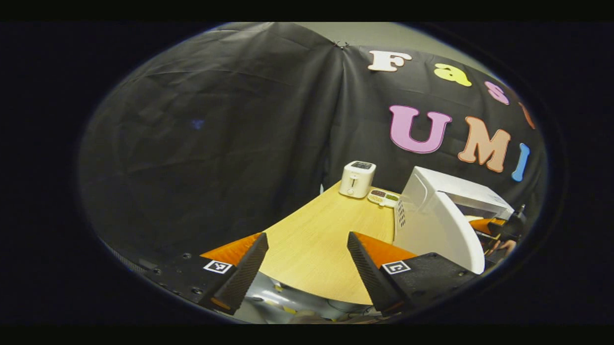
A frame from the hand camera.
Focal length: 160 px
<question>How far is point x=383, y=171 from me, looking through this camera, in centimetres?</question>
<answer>78.4 cm</answer>
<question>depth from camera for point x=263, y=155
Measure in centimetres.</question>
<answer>61.7 cm</answer>
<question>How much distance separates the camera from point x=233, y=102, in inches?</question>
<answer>17.9 in</answer>
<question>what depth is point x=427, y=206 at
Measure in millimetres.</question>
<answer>272 mm</answer>
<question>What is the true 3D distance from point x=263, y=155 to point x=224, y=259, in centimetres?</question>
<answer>57.0 cm</answer>
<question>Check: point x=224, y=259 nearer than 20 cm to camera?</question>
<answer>Yes</answer>
